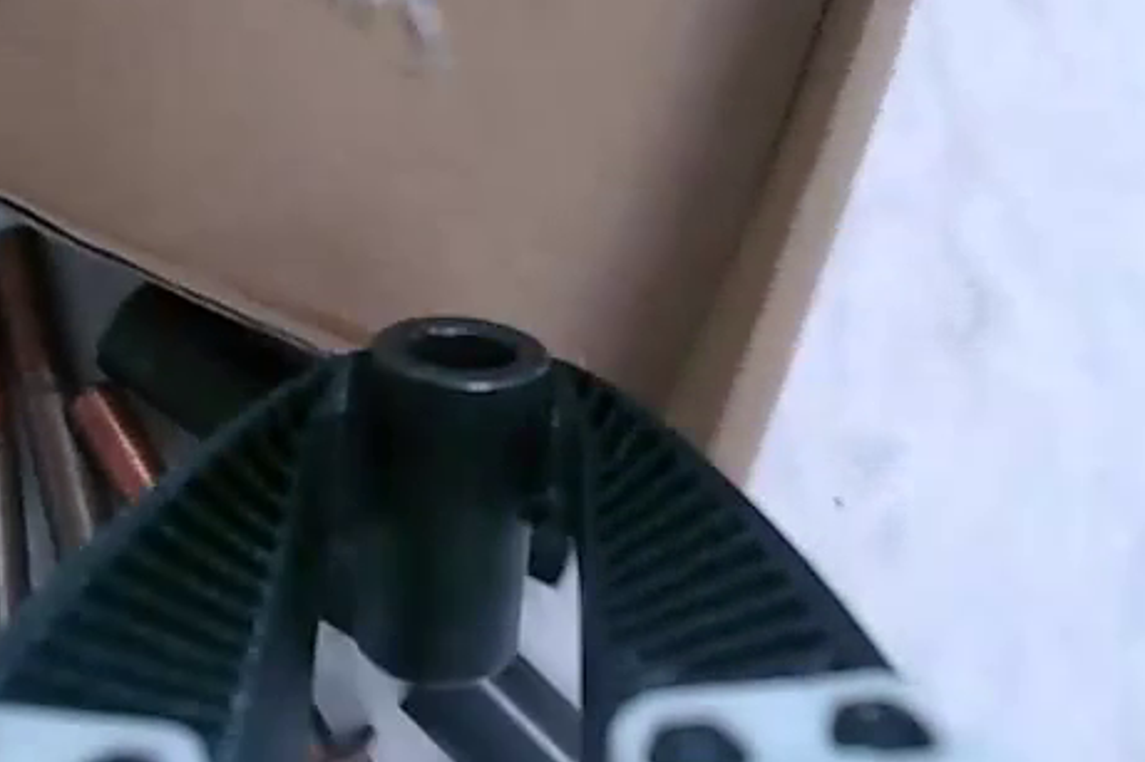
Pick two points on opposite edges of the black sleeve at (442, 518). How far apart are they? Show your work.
Physical size ≈ 4.2 cm
Edges: (421, 684), (469, 318)
Apparent size = √((469 − 421)² + (684 − 318)²) = 369 px
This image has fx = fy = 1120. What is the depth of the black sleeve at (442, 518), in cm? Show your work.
Distance from the camera = focal length × physical size ÷ apparent size = 1120 × 4.2 ÷ 369 = 12.7 cm
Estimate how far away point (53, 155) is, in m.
0.205
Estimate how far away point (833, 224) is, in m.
0.159
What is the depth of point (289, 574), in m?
0.100
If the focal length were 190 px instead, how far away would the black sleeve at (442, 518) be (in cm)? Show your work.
Distance from the camera = focal length × physical size ÷ apparent size = 190 × 4.2 ÷ 369 = 2.2 cm
